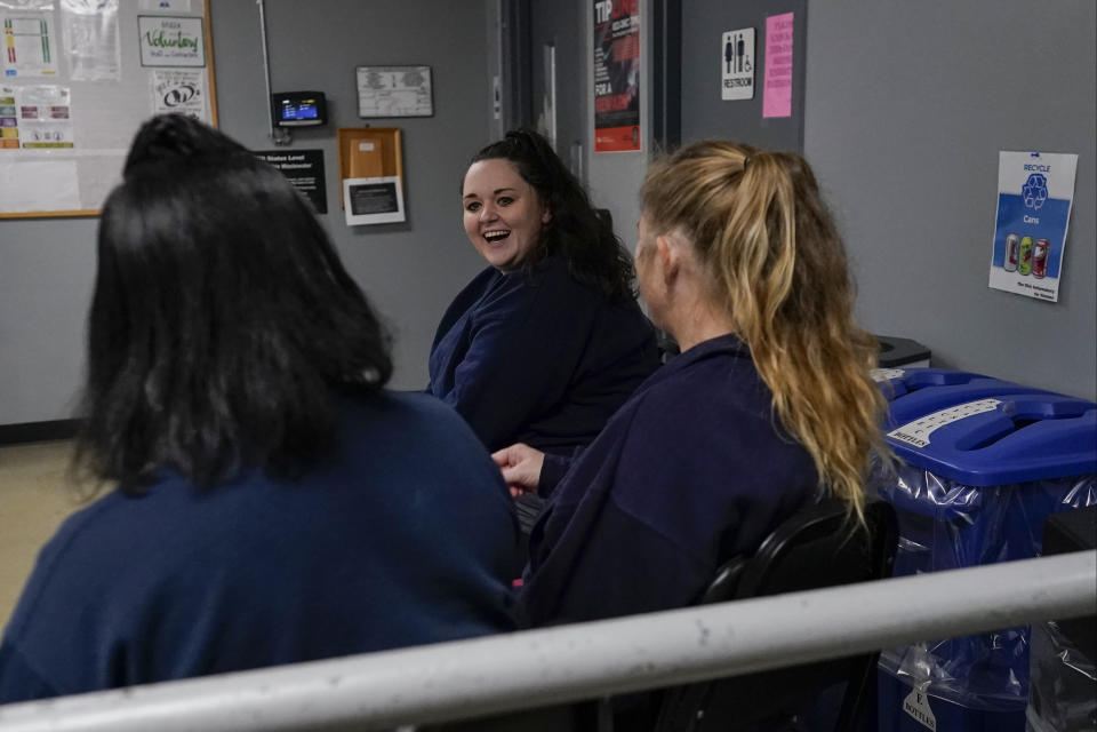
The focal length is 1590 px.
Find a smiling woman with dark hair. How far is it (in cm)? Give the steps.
Position in the image: (541, 308)
Endpoints: (530, 133), (530, 524)
Size in pixels = 524 − 133 = 391 px
Actual size ≈ 83.3 cm
Distance = focal length × actual size ÷ size in pixels = 1590 × 83.3 ÷ 391 = 338.7 cm
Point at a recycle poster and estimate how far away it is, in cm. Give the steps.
Position in the image: (1032, 222)
Endpoints: (1024, 294), (1039, 152)
Size in pixels = √((1039 − 1024)² + (294 − 152)²) = 143 px
Actual size ≈ 26.5 cm
Distance = focal length × actual size ÷ size in pixels = 1590 × 26.5 ÷ 143 = 294.7 cm
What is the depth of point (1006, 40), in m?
2.995
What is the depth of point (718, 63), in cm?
440.2
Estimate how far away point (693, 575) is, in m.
2.302
